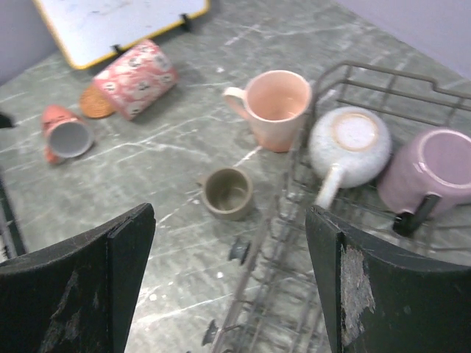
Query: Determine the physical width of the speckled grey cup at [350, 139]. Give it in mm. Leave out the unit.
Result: 96
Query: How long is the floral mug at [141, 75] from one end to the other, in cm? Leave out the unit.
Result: 11.7
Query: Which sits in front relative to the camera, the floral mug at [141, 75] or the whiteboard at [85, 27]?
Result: floral mug
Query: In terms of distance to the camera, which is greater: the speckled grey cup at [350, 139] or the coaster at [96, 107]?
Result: coaster
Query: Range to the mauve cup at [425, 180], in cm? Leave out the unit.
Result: 29.9
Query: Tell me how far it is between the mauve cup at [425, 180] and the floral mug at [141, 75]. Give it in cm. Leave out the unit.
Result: 42.2
